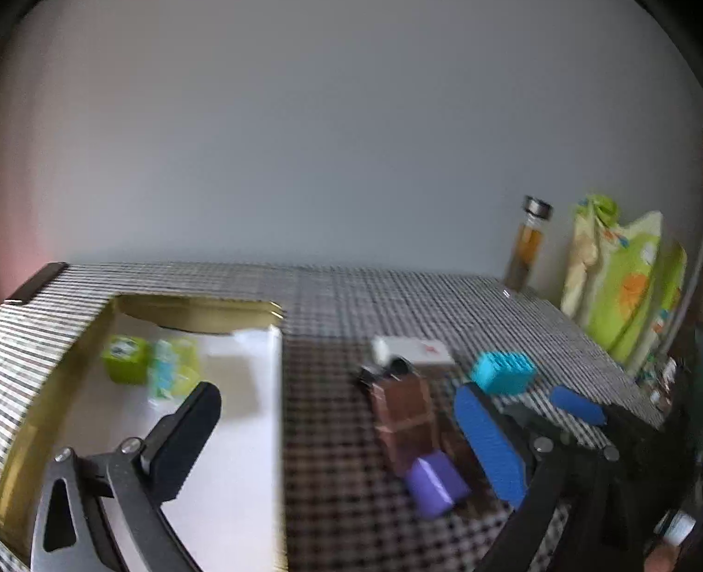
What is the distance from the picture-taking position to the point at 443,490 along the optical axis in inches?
5.20

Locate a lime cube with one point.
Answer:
[125, 360]

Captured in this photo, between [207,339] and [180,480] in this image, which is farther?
[207,339]

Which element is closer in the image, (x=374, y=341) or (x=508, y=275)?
(x=374, y=341)

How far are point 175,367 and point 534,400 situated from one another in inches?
14.77

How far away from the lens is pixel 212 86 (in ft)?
1.099

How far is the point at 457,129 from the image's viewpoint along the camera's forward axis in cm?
44.9

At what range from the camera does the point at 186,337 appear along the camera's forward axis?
26.0 centimetres

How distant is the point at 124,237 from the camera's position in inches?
15.94

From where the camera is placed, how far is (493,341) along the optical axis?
0.370 m

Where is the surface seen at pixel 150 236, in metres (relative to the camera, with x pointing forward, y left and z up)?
(0.419, 0.365, 0.098)

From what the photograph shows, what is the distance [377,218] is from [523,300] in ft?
1.194

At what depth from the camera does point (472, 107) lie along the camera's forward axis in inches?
16.95

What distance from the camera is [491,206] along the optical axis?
53.4 cm

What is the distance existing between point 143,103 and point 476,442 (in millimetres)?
591

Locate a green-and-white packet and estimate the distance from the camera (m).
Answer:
[174,367], 0.190 m

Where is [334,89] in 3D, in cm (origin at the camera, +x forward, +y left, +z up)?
(38.3, 2.3, 32.3)

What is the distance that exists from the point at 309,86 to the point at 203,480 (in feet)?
1.681

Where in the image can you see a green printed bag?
[623, 284]

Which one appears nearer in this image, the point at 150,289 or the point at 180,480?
the point at 180,480
